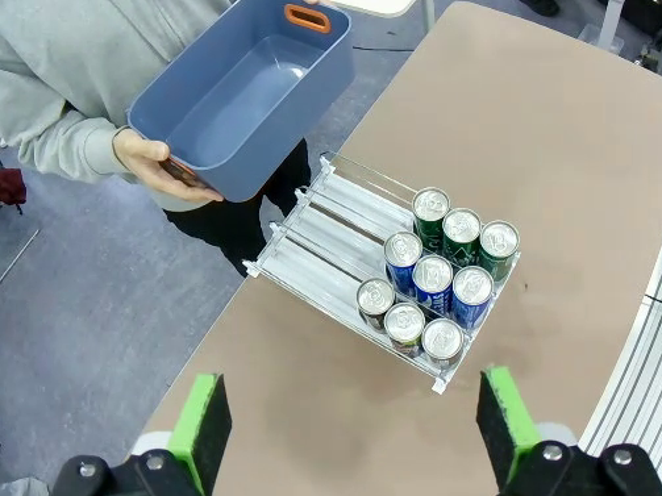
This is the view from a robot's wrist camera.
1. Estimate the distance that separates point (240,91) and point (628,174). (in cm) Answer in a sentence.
The segment joining point (240,91) and point (628,174) has a length of 67.3 cm.
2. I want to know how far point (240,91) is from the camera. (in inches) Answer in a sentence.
From the viewpoint of this photo, point (240,91) is 26.3 in away.
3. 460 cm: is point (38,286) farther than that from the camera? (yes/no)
No.
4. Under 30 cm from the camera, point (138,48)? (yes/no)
No.
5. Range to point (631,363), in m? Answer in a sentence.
In this image, the depth of point (631,363) is roughly 0.722 m.
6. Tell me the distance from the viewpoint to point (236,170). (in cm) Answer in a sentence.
The estimated depth of point (236,170) from the camera is 53.2 cm.
